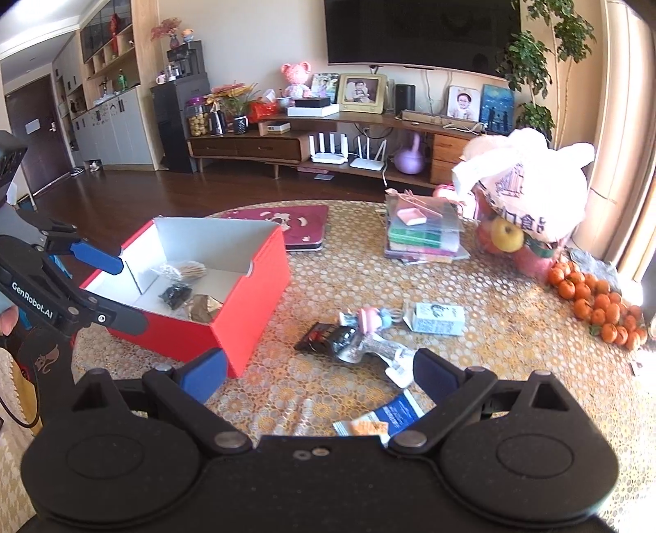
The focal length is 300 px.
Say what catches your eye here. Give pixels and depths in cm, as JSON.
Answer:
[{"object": "pink toy", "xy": [369, 318], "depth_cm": 40.3}, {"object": "blue-and-orange snack packet", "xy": [379, 420], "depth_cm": 31.0}, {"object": "black wrapper", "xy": [324, 336], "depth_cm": 38.0}, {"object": "desk", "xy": [492, 340], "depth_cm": 39.5}, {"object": "pale blue carton", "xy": [437, 318], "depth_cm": 39.6}]

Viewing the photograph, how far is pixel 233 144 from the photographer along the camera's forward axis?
2.119 metres

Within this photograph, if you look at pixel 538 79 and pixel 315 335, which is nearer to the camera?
pixel 315 335

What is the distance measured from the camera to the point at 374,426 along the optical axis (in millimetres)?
306

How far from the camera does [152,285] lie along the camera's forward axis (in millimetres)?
541

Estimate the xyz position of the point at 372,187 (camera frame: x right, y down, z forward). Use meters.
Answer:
(0.330, -0.622, 1.916)

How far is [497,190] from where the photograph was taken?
0.421 metres

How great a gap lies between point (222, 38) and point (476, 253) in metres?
2.637

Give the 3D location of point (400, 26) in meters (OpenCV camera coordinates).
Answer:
(0.463, -1.512, 1.297)

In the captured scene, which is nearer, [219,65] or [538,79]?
[538,79]

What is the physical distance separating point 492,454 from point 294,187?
210.9cm

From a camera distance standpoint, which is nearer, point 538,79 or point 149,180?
point 538,79

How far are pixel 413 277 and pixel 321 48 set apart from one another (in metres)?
1.958

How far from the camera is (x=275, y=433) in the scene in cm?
32.3

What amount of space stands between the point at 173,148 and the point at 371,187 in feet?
6.281

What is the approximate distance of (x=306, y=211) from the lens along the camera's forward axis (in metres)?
0.673

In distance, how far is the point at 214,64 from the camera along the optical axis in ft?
6.789

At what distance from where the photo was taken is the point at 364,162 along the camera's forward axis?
1.847 meters
